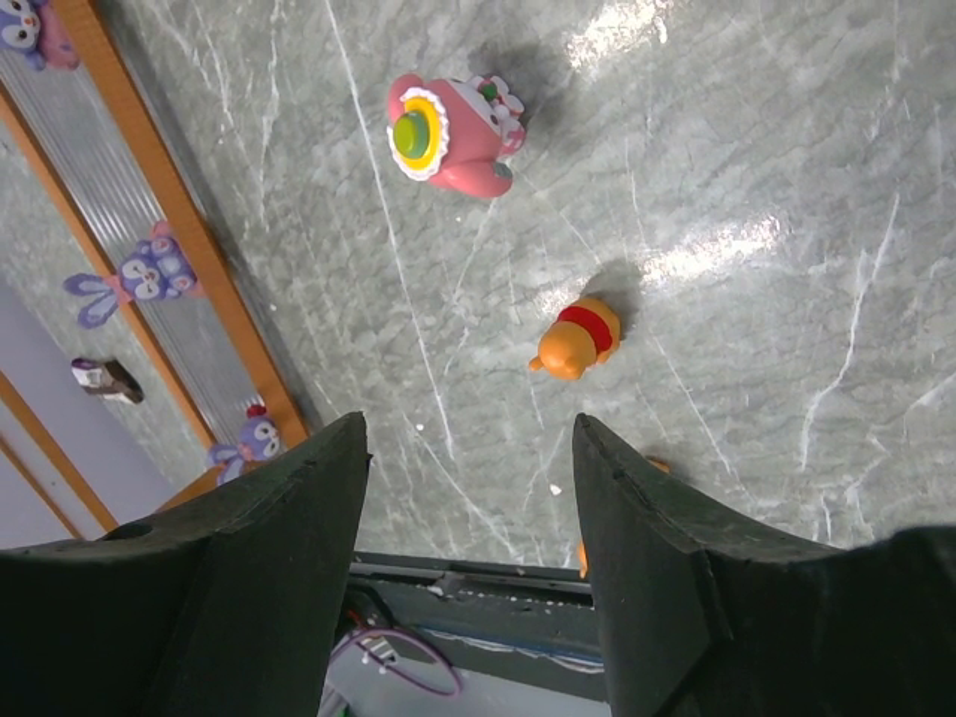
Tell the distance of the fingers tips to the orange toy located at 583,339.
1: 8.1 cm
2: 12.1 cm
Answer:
2: 12.1 cm
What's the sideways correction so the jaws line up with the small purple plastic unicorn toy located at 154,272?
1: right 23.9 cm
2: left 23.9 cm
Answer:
2: left 23.9 cm
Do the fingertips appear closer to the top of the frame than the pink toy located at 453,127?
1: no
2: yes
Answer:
1: no
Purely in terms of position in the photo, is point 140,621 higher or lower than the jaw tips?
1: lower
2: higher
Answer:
1: lower
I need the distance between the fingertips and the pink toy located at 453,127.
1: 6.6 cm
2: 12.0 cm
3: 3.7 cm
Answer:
2: 12.0 cm
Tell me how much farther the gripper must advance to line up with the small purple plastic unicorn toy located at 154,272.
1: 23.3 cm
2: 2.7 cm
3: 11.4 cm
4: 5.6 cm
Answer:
1: 23.3 cm
